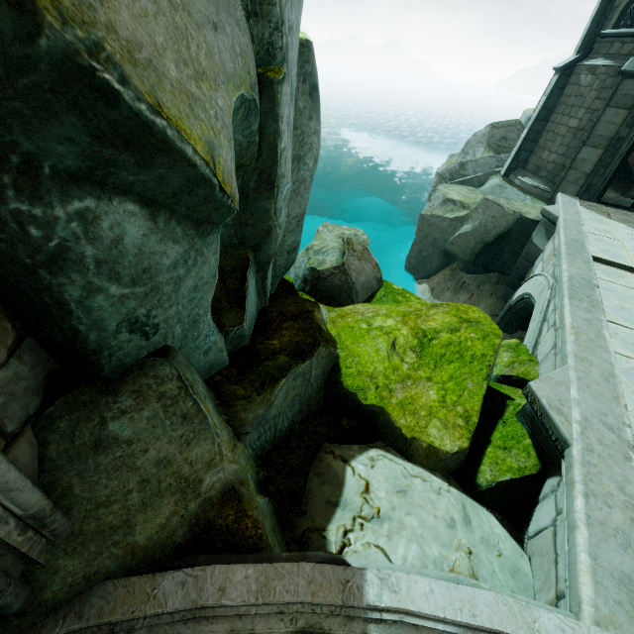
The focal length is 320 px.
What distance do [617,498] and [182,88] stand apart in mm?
4959

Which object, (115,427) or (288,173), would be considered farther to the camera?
(288,173)

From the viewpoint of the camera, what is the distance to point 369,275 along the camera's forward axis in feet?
23.5

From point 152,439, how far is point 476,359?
4567 millimetres

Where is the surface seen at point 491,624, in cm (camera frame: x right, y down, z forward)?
(128, 225, 231)

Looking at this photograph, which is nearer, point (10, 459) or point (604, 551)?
point (10, 459)

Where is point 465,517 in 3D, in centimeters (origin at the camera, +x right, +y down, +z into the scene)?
(172, 232, 367)

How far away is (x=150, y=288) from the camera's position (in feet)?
6.32

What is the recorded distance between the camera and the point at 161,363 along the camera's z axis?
234 cm

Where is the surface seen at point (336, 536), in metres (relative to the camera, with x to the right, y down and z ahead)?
(0.20, 2.27, 3.28)

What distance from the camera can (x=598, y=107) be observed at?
37.5ft

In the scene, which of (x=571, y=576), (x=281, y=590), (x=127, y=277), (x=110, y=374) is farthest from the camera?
(x=571, y=576)

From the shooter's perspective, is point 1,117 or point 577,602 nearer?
point 1,117

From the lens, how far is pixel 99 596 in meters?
2.21

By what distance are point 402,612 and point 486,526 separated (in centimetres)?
201

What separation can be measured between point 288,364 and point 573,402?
371 centimetres

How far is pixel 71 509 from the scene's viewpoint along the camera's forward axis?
2.10 meters

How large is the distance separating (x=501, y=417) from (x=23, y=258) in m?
5.59

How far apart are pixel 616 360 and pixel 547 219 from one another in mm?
7353

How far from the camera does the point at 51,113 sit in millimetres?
1091

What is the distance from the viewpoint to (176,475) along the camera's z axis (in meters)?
2.54

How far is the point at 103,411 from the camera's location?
2.11 metres

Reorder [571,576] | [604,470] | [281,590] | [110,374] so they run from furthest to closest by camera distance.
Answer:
1. [604,470]
2. [571,576]
3. [281,590]
4. [110,374]
